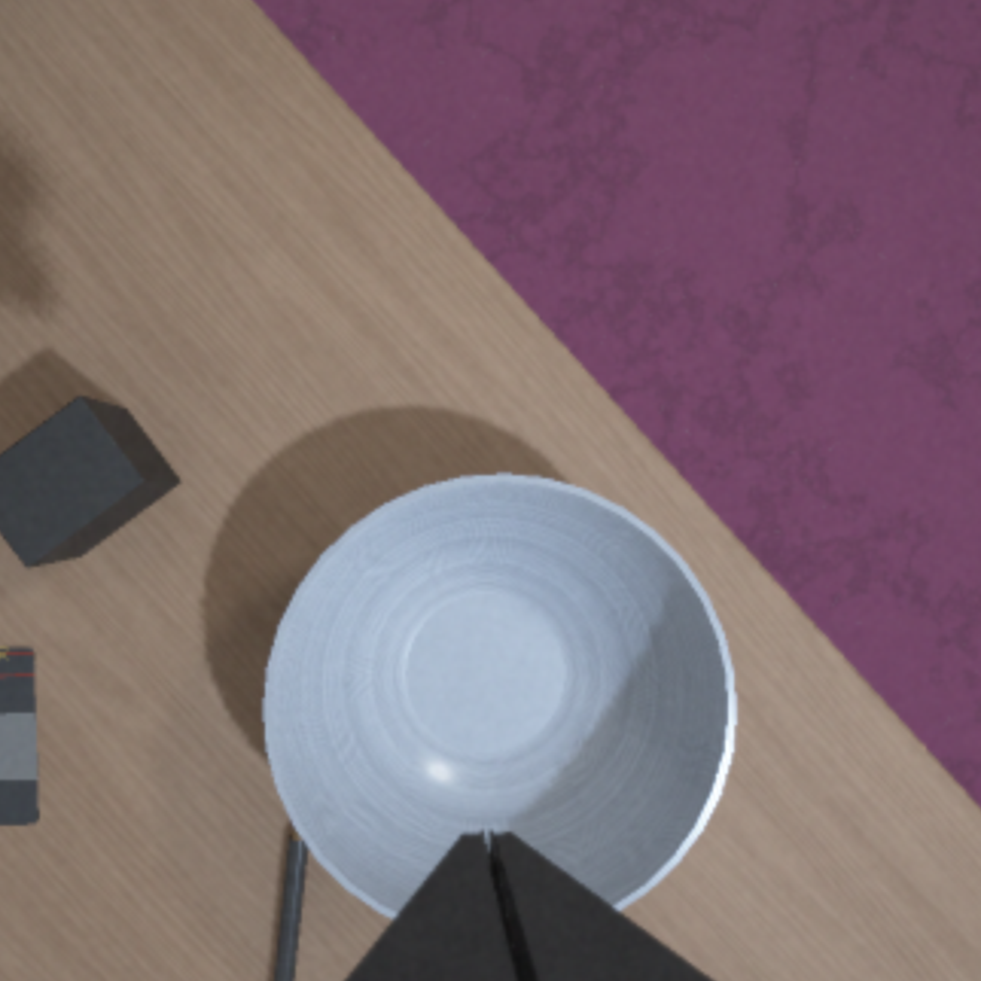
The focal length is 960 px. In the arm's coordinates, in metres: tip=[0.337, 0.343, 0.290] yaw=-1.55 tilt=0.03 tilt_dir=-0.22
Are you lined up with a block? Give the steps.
Block: pixel (71, 482)
Going straight down, the gripper lands at: (432, 606)
Gap right in the picture ~ -0.148 m
Gap up in the picture ~ 0.061 m
Picture right, in the arm's axes = (cos(yaw), sin(yaw)) = (cos(-1.55), sin(-1.55)) = (0.021, -1.000)
Picture up, in the arm's axes = (-sin(yaw), cos(yaw)) = (1.000, 0.021)
Move = gap right * picture right + gap up * picture up = -0.148 * (0.021, -1.000) + 0.061 * (1.000, 0.021) = (0.058, 0.149) m
New position = tip + move = (0.337, 0.343) + (0.058, 0.149) = (0.395, 0.492) m
Length of the move = sqrt(0.058**2 + 0.149**2) = 0.160 m
Lined up (within 0.02 m)? 0.160 >= 0.02, so no
